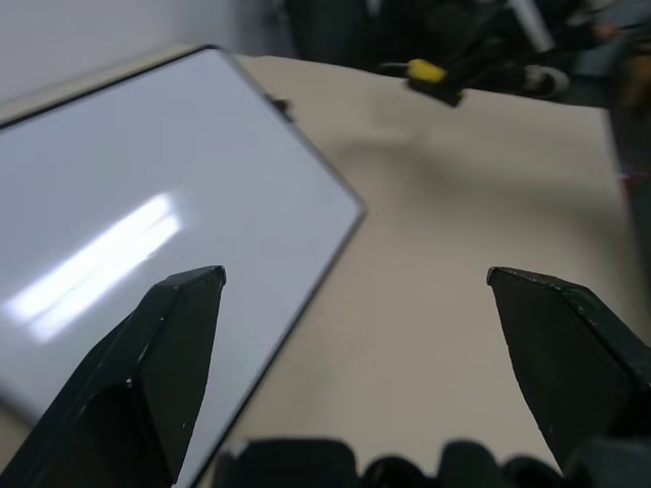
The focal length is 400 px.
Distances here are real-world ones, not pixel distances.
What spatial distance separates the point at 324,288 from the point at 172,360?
0.244 meters

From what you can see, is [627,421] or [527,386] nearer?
[627,421]

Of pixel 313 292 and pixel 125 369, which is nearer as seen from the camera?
pixel 125 369

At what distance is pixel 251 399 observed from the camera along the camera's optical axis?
0.238 m

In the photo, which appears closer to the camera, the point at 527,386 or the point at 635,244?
the point at 527,386

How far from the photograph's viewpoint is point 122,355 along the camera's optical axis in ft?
0.200

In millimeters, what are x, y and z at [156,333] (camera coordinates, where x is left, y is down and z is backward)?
(27, 14, -64)

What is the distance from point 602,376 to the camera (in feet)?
0.208

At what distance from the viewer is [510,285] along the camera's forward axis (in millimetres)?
94

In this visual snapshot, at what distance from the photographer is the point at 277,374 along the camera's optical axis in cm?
25.1

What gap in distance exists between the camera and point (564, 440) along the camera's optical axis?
0.237 ft

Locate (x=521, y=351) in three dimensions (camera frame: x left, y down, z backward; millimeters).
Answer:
(-43, 23, -88)

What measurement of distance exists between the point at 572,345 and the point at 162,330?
0.232ft

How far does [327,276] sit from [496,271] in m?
0.223

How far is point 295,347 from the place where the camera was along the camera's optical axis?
0.880 feet

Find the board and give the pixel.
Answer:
(131, 225)

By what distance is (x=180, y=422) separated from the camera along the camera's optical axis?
7.1cm

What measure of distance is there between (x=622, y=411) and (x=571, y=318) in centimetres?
1.6
